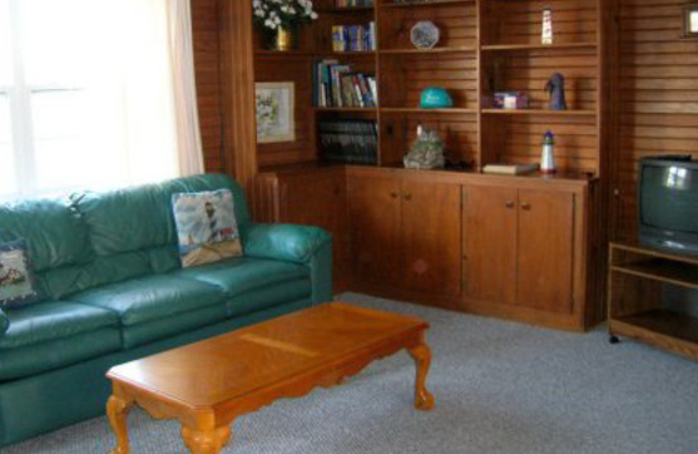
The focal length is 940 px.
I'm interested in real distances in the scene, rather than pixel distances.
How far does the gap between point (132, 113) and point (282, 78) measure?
1177mm

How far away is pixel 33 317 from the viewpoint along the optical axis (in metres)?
4.01

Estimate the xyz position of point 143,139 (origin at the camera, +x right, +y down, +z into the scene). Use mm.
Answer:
(-1208, -512, 5477)

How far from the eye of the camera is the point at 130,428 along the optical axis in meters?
4.07

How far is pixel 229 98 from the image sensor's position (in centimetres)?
591

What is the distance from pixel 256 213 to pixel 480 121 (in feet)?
4.89

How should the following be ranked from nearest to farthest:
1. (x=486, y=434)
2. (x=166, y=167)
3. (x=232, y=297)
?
(x=486, y=434), (x=232, y=297), (x=166, y=167)

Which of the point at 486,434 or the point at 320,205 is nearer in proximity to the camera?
the point at 486,434

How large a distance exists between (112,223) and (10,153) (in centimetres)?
71

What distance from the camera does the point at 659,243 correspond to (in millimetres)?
4902

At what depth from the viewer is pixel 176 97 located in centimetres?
555

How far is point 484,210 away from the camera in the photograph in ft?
18.3

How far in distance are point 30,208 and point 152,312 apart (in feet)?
3.03

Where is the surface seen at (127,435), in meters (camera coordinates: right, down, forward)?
(-0.87, 0.81, 3.67)

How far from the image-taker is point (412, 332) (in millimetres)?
4067

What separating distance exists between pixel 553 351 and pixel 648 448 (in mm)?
1276

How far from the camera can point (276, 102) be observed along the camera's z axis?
6144 millimetres

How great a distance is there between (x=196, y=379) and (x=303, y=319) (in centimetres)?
87

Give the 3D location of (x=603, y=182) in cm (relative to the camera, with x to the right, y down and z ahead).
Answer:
(145, -25, 539)

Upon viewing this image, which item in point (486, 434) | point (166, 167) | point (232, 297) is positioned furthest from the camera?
point (166, 167)

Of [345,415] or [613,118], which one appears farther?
[613,118]

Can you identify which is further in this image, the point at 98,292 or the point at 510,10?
the point at 510,10

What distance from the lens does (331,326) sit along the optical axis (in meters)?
4.09
